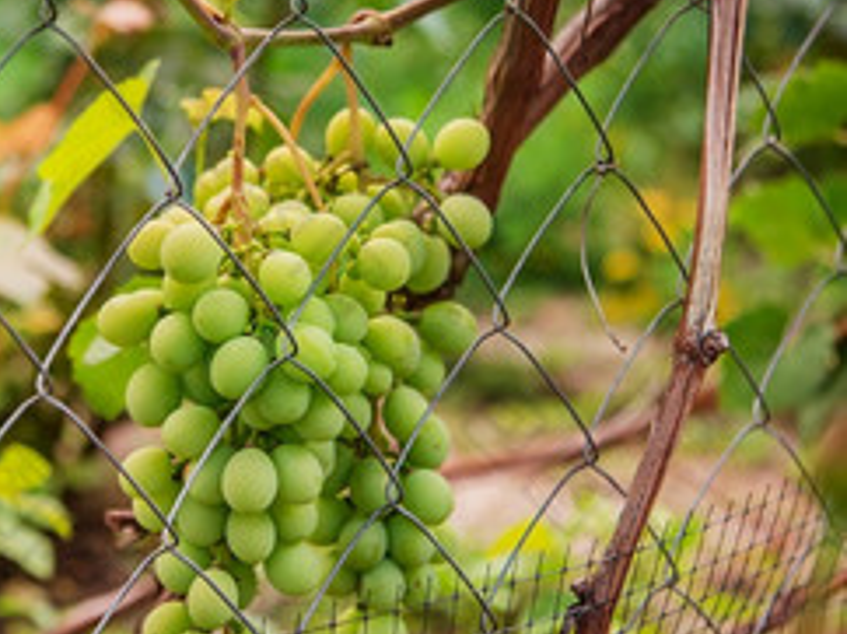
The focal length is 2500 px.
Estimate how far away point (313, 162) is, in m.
0.612
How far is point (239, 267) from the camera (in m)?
0.550
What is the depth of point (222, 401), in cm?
56.0
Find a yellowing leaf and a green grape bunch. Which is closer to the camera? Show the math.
Yellowing leaf: pixel (89, 145), depth ≈ 62.0 cm
Green grape bunch: pixel (288, 429), depth ≈ 56.0 cm
Depths: 56.0 < 62.0
Closer: green grape bunch
